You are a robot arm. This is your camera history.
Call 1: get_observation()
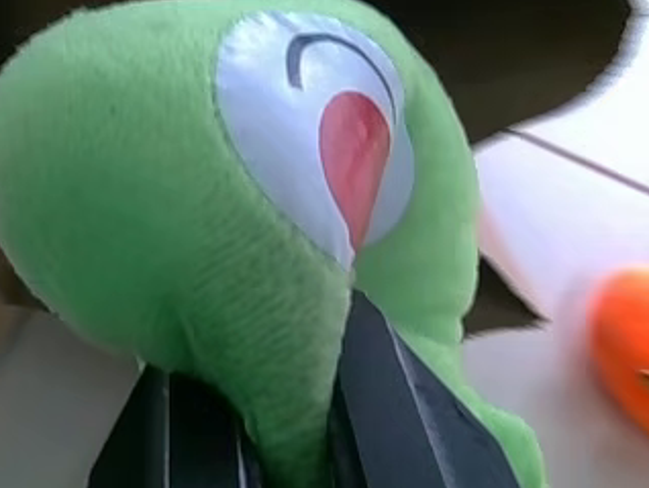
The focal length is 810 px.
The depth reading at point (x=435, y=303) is 12.0 centimeters.
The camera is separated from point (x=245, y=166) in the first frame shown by 6.7 centimeters.
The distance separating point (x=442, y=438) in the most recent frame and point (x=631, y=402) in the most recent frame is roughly 17.7 centimeters.
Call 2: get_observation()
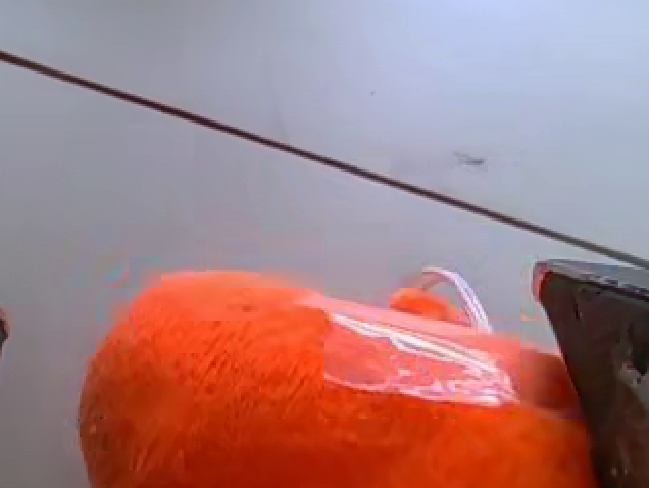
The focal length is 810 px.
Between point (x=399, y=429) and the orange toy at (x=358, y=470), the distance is 0.7 centimeters.
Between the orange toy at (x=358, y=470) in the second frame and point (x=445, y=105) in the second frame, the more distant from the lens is point (x=445, y=105) in the second frame.
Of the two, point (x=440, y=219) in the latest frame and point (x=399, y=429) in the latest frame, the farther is point (x=440, y=219) in the latest frame.
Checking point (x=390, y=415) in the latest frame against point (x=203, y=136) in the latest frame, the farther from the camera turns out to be point (x=203, y=136) in the latest frame.
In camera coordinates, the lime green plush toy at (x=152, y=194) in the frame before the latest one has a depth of 6.5 centimeters.
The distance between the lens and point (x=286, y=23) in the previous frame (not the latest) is 8.2 centimeters.
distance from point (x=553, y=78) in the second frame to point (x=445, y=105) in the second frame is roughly 4.1 centimeters
